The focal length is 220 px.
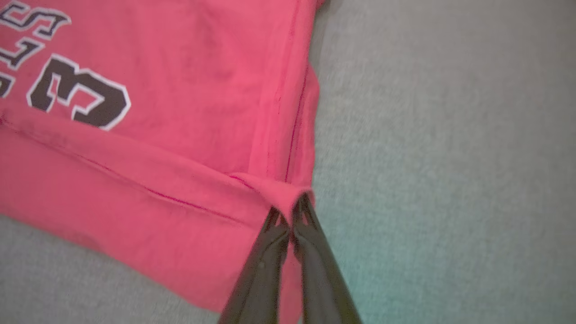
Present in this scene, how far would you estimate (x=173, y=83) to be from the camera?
14.4 cm

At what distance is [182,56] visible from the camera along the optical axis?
0.147 metres

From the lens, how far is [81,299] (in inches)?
4.89

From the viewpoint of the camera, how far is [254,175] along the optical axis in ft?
0.417

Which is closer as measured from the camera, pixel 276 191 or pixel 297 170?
pixel 276 191

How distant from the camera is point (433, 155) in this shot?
140 millimetres

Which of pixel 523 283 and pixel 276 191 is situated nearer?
pixel 276 191

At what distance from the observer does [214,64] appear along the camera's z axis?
0.147 m

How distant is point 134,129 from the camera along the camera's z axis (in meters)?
0.138

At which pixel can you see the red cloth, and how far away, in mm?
(180,117), 140 mm

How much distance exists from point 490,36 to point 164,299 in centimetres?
30.0

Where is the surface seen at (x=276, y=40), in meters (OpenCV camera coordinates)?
(-0.007, -0.091, 0.144)

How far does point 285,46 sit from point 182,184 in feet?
0.349

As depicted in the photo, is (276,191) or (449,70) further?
(449,70)

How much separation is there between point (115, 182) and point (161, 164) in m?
0.034

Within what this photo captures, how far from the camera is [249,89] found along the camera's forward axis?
0.143 m

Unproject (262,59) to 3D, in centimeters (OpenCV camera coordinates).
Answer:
(-1.7, -8.0, 14.6)

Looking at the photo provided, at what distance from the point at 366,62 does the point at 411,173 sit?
0.083 meters
